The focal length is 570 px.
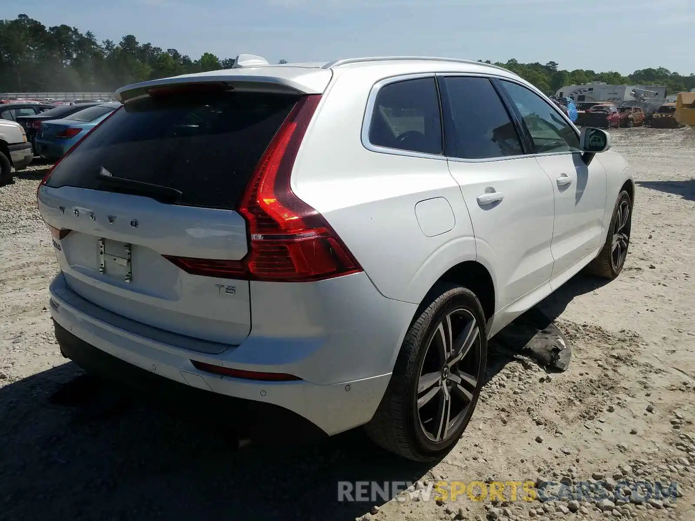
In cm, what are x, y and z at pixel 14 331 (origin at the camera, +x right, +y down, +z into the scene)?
(-245, 52, 417)

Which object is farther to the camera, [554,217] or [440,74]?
[554,217]

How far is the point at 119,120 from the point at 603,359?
331 centimetres

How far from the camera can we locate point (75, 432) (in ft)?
9.63

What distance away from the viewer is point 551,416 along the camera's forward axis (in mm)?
3148

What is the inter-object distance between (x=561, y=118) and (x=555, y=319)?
5.05 ft

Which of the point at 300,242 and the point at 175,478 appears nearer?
the point at 300,242

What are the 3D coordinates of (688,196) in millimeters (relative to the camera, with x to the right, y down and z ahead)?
(6138, -1145, 10211)

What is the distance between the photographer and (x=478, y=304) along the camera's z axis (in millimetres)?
2805

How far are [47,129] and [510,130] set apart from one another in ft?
38.6

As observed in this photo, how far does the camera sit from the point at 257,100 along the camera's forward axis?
2275 millimetres

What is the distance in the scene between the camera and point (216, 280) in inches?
79.8

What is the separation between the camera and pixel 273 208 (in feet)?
6.44

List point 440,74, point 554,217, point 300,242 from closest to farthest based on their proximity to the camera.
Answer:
point 300,242
point 440,74
point 554,217

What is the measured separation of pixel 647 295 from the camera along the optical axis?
500cm

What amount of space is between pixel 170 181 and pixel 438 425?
162 centimetres

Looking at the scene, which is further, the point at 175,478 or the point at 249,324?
the point at 175,478

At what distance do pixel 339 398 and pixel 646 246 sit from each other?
5.72m

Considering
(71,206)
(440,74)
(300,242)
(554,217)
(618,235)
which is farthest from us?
(618,235)

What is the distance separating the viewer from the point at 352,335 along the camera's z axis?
6.82 ft

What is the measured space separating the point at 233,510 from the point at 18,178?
1205 centimetres

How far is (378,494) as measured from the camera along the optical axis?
8.36ft

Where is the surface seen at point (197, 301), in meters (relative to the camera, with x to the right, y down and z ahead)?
(-0.55, 0.15, 2.09)
